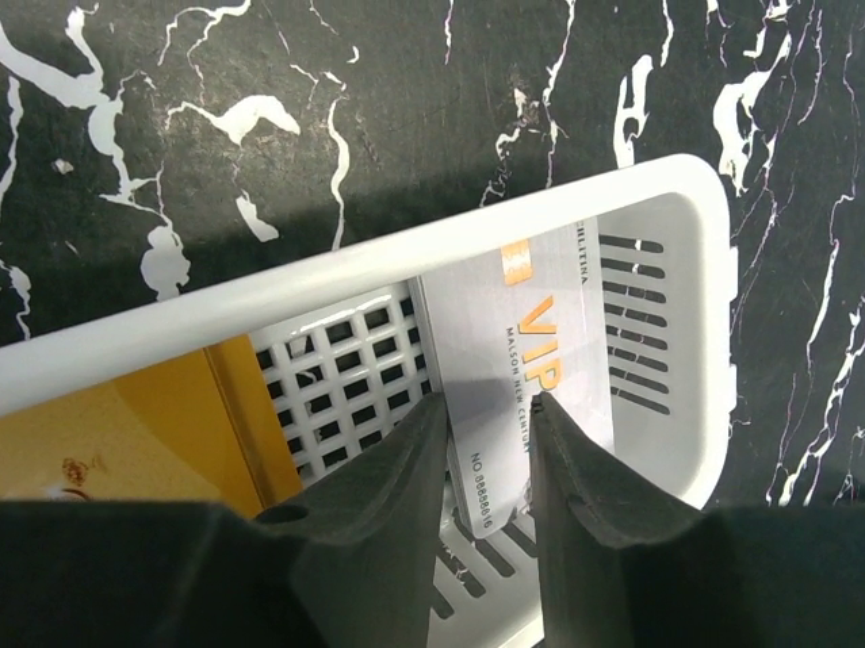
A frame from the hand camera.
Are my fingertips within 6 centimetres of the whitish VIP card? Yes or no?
Yes
